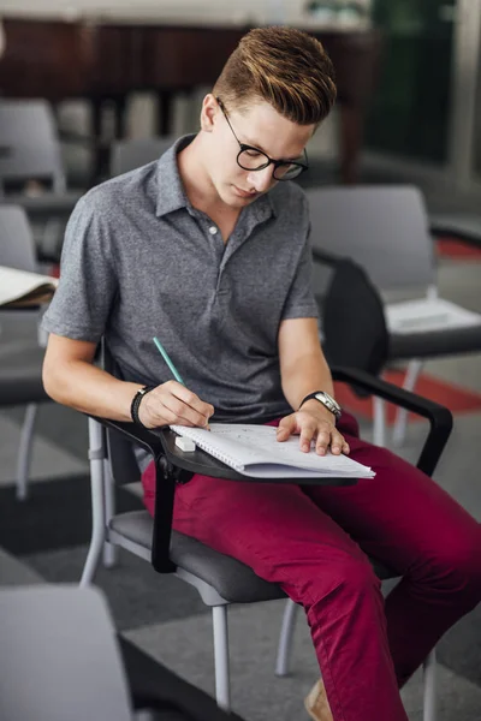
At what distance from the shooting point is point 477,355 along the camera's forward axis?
15.6 feet

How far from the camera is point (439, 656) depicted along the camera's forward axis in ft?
8.06

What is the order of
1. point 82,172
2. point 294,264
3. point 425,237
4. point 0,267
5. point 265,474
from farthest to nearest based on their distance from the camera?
point 82,172 → point 425,237 → point 0,267 → point 294,264 → point 265,474

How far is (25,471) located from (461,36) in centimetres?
615

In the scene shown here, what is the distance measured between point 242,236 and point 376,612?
2.22ft

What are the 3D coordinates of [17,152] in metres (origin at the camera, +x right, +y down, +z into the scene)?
(-0.91, -0.85, 4.94)

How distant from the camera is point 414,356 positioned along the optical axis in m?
3.18

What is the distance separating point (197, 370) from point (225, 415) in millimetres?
88

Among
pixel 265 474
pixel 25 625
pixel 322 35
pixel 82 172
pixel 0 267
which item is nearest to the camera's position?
pixel 25 625

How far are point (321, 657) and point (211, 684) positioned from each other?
69 cm

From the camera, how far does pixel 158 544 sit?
6.09ft

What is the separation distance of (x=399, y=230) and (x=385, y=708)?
81.6 inches

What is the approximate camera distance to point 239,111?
6.09ft

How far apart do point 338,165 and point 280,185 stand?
707 centimetres

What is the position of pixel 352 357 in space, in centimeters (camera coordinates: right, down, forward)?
(29, -1, 311)

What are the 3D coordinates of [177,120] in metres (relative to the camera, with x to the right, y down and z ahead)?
(-0.50, -1.90, 9.62)

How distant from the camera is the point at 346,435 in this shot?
208 centimetres

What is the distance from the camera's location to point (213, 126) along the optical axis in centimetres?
193

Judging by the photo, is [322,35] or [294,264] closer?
[294,264]

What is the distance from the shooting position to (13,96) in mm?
7395

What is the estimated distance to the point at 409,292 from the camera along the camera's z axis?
12.4 feet

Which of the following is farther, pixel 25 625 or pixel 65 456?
pixel 65 456
